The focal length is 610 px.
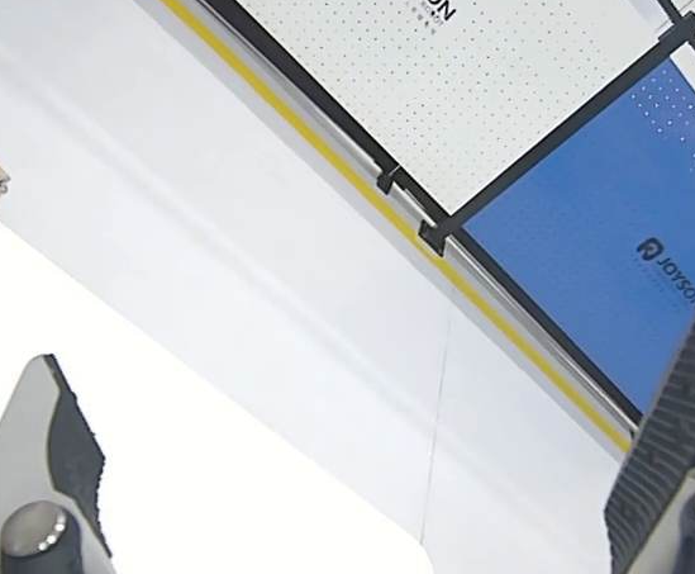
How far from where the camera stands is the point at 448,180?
209.4 cm

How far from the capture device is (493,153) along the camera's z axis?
1.996 meters

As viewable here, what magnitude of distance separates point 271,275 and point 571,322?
4.824 feet

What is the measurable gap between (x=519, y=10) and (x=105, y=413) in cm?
174.0

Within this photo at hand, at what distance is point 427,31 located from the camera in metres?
1.836

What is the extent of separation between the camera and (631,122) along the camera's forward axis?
2059mm

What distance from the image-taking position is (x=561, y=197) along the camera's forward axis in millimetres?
2262

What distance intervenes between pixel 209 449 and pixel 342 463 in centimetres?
105.0

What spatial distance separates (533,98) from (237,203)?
3.153 feet

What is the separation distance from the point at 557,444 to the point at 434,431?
70.1cm

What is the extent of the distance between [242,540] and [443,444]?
1384mm

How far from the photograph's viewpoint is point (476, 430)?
1836mm

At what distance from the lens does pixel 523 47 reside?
179.0 cm

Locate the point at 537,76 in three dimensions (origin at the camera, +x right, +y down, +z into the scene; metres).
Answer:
(0.564, -0.620, 1.824)

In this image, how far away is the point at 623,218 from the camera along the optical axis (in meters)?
2.243

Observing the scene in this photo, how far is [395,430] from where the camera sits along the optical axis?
1576 millimetres

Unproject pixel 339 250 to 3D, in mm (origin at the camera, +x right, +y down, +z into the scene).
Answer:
(-38, -85, 1909)

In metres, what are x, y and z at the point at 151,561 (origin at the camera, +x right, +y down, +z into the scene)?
(-0.105, 0.147, 0.327)
